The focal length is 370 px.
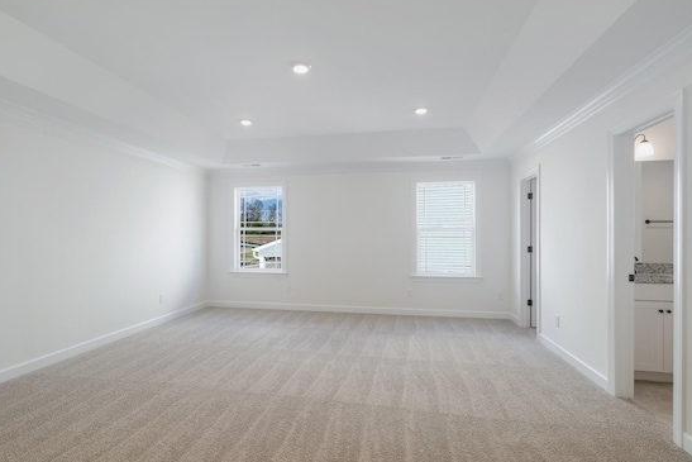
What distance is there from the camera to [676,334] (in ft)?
7.86

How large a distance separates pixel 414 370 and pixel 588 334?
1.65 metres

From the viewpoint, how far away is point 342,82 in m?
3.67

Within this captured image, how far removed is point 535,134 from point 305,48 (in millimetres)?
2966

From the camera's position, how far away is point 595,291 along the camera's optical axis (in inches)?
137

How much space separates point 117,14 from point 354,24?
1.62 metres

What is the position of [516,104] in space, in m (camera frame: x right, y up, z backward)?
(1.62, 1.20, -3.63)

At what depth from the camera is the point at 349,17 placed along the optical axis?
101 inches

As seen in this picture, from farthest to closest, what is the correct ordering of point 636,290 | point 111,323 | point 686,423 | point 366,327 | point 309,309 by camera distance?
point 309,309
point 366,327
point 111,323
point 636,290
point 686,423

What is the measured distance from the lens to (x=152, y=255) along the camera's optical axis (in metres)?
5.28

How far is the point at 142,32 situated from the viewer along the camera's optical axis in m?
2.70

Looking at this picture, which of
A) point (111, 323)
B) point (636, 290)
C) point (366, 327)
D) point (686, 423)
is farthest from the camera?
point (366, 327)

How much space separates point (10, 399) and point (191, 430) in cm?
172

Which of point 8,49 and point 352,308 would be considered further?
point 352,308

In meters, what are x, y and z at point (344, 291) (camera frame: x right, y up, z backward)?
(-0.04, -1.04, -6.34)

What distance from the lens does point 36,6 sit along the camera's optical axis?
2376 millimetres

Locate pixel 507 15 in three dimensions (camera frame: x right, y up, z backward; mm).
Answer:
(1087, 1450, -2573)

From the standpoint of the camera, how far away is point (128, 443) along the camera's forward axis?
2298 millimetres

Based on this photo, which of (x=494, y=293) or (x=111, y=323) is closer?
(x=111, y=323)

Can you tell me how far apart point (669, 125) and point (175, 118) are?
18.4 ft

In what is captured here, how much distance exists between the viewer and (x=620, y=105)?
3.09 meters

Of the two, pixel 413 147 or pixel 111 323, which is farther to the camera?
pixel 413 147

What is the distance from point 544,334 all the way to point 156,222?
214 inches
